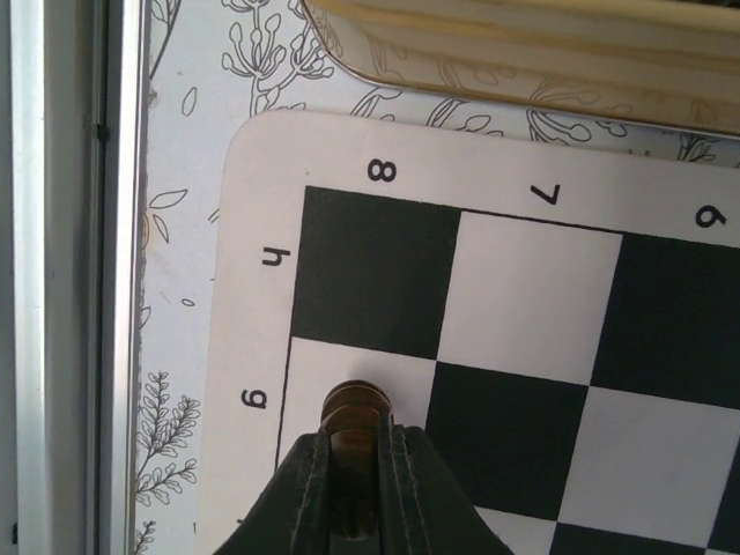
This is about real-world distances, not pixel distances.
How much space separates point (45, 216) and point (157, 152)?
0.111ft

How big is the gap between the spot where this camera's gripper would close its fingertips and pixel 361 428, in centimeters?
0.6

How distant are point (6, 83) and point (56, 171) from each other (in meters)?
0.024

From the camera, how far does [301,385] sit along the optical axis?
126mm

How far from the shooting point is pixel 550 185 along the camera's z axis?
0.114m

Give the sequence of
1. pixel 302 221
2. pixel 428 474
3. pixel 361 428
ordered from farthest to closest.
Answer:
pixel 302 221
pixel 361 428
pixel 428 474

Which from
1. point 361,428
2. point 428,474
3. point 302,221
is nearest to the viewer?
point 428,474

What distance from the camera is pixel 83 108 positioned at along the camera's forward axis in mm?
124

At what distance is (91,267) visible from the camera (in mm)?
132

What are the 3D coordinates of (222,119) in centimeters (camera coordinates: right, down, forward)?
(-3.5, -3.8, 11.8)

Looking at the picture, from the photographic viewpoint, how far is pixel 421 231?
118 millimetres

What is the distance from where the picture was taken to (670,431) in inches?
4.78

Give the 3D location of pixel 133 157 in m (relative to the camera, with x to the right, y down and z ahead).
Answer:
(-0.059, -0.030, 0.122)

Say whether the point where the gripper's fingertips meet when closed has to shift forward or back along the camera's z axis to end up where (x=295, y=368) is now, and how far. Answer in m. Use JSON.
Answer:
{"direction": "forward", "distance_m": 0.030}

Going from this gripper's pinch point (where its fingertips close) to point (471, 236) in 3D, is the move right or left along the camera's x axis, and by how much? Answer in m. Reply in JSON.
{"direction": "right", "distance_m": 0.025}

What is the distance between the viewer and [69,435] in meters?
0.137

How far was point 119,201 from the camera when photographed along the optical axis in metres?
0.126

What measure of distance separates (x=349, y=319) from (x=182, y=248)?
46 mm

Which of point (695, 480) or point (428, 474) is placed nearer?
point (428, 474)

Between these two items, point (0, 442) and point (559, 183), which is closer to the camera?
point (559, 183)

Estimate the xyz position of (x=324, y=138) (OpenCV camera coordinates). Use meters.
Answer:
(-0.011, -0.032, 0.116)

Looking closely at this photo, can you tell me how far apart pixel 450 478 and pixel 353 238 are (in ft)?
0.211

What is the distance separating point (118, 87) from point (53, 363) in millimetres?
75

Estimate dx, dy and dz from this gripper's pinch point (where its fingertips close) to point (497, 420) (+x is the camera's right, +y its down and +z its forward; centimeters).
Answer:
(3.3, 0.1, 2.9)

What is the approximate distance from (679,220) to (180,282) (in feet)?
0.392

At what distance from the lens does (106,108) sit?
0.127 meters
